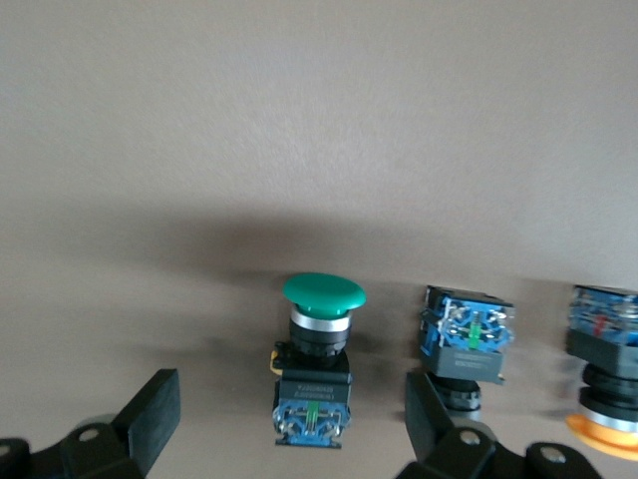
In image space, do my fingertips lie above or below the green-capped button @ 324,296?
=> The fingertips appear below the green-capped button @ 324,296 in the image.
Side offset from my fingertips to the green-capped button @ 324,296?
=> About 1.2 centimeters right, I think.
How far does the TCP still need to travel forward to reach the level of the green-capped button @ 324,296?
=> That'd be 1.2 centimeters.
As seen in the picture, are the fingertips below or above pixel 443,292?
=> The fingertips appear below pixel 443,292 in the picture.
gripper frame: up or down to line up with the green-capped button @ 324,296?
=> Move up.
